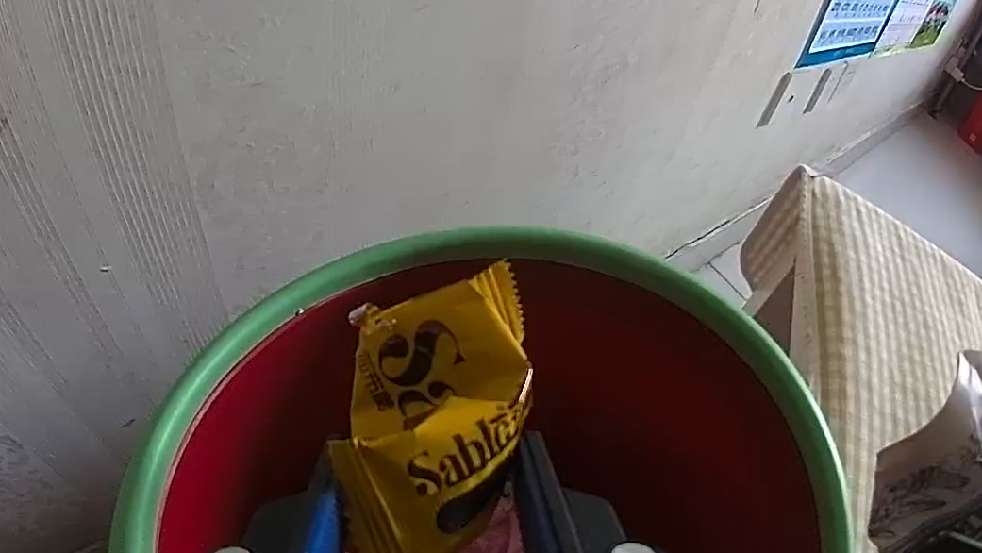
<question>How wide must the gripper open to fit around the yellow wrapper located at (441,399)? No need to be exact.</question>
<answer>39 millimeters or so.</answer>
